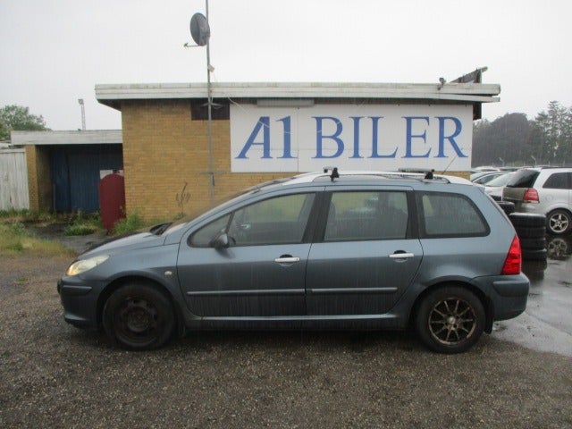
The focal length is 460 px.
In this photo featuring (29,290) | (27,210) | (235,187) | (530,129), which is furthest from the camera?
(530,129)

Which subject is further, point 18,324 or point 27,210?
point 27,210

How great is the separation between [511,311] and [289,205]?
2.21 m

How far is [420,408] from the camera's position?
3.21 meters

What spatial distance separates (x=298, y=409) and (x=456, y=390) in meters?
1.23

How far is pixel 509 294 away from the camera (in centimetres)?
406

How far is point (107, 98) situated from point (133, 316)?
686 cm

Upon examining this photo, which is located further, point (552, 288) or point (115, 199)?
point (115, 199)

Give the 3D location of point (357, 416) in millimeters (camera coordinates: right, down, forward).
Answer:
(488, 1372, 3107)

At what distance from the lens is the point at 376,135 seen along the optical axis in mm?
10227

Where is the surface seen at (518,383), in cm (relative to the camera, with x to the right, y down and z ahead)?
(181, 132, 357)

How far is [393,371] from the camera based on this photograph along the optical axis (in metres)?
3.76

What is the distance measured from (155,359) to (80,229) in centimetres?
824

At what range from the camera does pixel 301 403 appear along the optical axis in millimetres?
3266

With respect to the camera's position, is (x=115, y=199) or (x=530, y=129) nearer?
(x=115, y=199)

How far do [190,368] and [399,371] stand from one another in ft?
5.65

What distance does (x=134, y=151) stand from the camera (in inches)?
394

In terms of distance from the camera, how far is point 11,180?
14.6 meters

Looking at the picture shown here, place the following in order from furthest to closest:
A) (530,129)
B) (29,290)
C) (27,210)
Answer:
(530,129) → (27,210) → (29,290)

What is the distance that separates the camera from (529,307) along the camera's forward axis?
5.55m

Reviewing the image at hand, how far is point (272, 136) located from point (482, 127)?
62.0 meters

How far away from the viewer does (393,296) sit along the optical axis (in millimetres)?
4016

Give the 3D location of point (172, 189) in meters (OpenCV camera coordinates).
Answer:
(-2.50, -0.54, 10.13)
